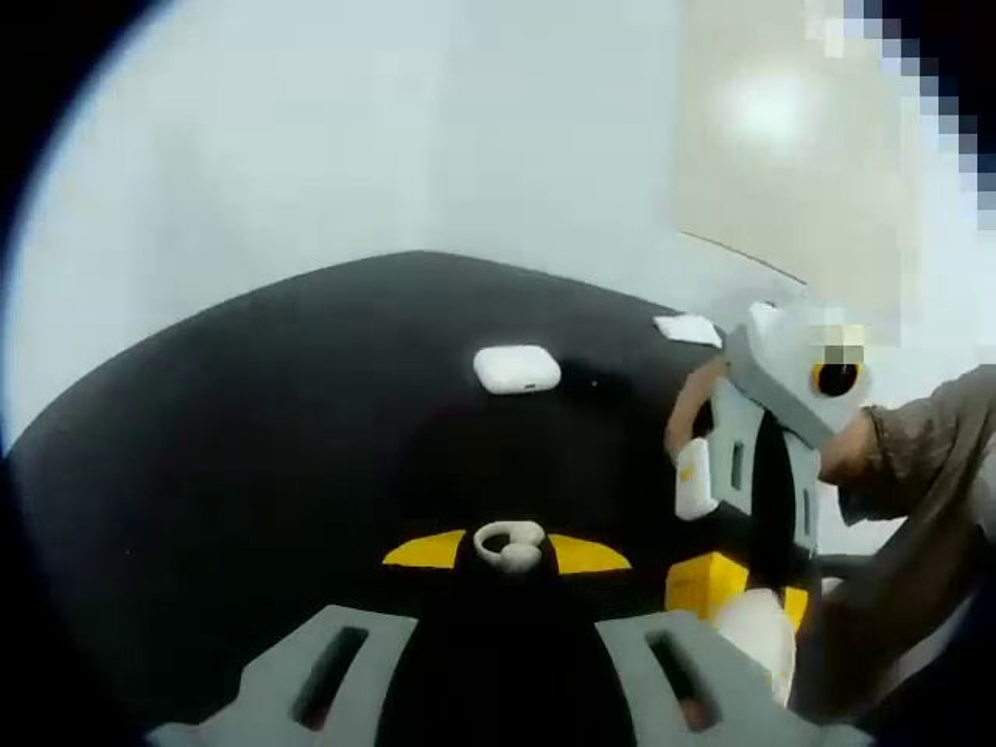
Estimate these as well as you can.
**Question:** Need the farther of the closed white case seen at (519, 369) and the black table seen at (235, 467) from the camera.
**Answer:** The closed white case

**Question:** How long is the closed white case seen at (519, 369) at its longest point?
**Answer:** 59 millimetres

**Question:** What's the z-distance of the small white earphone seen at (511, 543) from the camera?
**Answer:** 114 millimetres

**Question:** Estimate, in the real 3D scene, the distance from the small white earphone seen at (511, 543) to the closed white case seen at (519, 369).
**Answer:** 128 millimetres

